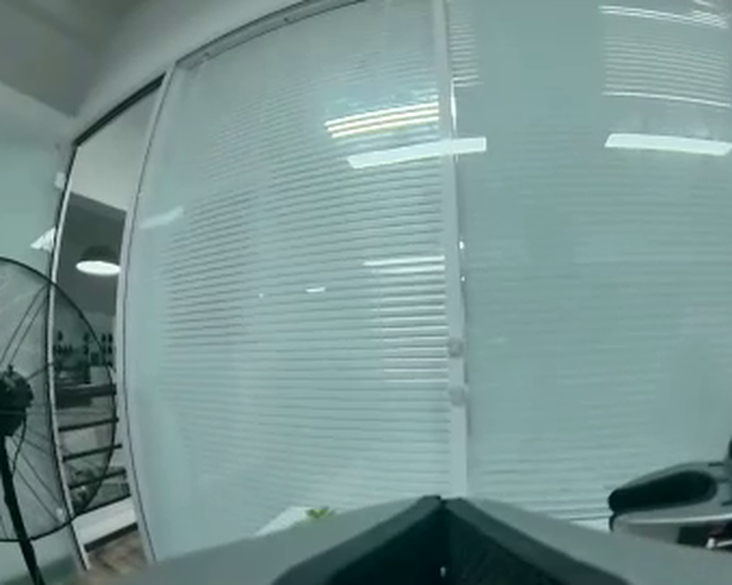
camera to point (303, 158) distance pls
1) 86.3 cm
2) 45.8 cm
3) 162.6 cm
1) 86.3 cm
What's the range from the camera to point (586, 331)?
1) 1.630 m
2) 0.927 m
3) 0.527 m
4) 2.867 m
3) 0.527 m
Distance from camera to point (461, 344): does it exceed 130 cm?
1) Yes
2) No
2) No
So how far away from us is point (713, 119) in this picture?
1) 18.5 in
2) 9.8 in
1) 18.5 in
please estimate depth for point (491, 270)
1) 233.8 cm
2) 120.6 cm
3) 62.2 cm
3) 62.2 cm
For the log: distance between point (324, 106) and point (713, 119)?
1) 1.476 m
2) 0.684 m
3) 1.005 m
3) 1.005 m
